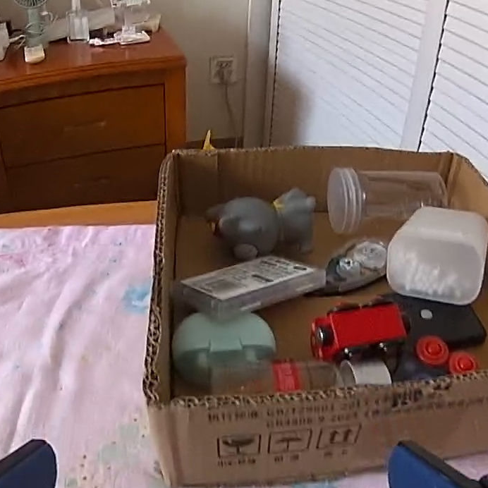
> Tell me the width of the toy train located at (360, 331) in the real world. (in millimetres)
around 30 millimetres
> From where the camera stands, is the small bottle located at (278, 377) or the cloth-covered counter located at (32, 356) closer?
the small bottle
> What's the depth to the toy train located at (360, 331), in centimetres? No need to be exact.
around 27 centimetres
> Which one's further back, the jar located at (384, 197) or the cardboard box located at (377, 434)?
the jar
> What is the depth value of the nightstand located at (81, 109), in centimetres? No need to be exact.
around 103 centimetres
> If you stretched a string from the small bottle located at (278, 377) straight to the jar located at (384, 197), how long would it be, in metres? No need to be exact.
around 0.21 metres
